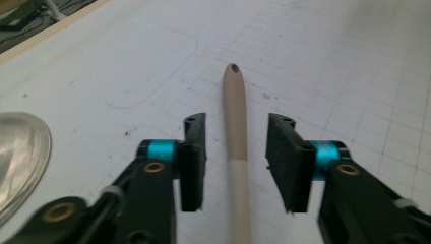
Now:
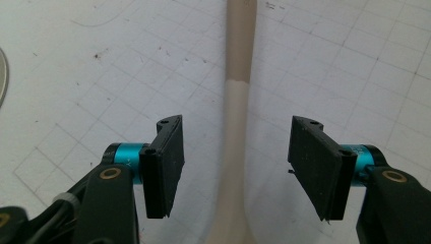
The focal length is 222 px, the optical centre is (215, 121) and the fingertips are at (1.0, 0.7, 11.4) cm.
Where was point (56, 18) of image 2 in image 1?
[94, 101]
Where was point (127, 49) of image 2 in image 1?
[152, 128]
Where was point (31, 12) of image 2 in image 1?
[74, 95]
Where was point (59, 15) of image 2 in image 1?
[97, 98]
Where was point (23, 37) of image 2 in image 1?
[66, 115]
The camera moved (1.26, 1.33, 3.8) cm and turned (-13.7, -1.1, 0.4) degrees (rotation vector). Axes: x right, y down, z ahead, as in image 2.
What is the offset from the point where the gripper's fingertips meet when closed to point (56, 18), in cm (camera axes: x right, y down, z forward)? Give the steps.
In image 1: (94, 101)
Lens distortion: small
Without the rotation = (94, 101) rotated by (13.7, 1.1, -0.4) degrees = (93, 47)
Shift in x = 93 - 56 = 37 px
Pixels from centre = 93 - 215 = -122 px
Depth = (focal length · move right - pixels from centre · move ahead) / shift = (222 · 1.26 - (-122) · 3.8) / 37 = (279.72 - (-463.6)) / 37 = 743.32 / 37 = 20.1 cm
Right of the camera ≈ -14.6 cm
Down from the camera ≈ -9.5 cm
From the fingertips = (right, down, depth) - fingertips = (-14.6, -9.5, 20.1) - (1.0, 0.7, 11.4) = (-15.6, -10.2, 8.7) cm
Between the fingers? no
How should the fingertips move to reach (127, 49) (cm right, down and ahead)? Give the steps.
In image 1: (152, 128)
Lens distortion: small
Without the rotation = (152, 128) rotated by (13.7, 1.1, -0.4) degrees = (155, 75)
Shift in x = 155 - 127 = 28 px
Pixels from centre = 155 - 215 = -60 px
Depth = (focal length · move right - pixels from centre · move ahead) / shift = (222 · 1.26 - (-60) · 3.8) / 28 = (279.72 - (-228)) / 28 = 507.72 / 28 = 18.1 cm
Right of the camera ≈ -7.3 cm
Down from the camera ≈ -6.0 cm
From the fingertips = (right, down, depth) - fingertips = (-7.3, -6.0, 18.1) - (1.0, 0.7, 11.4) = (-8.3, -6.7, 6.7) cm
Between the fingers? no
